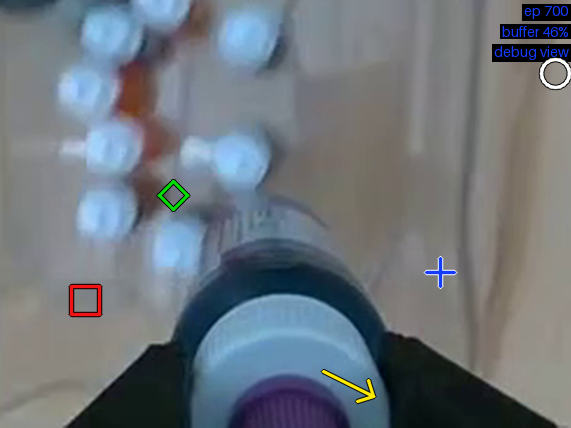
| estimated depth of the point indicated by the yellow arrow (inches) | 4 |
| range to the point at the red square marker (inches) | 11 |
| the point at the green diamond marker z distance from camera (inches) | 11 |
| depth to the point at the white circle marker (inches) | 10 |
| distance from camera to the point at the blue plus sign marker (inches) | 11 |
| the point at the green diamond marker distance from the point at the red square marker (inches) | 2 |
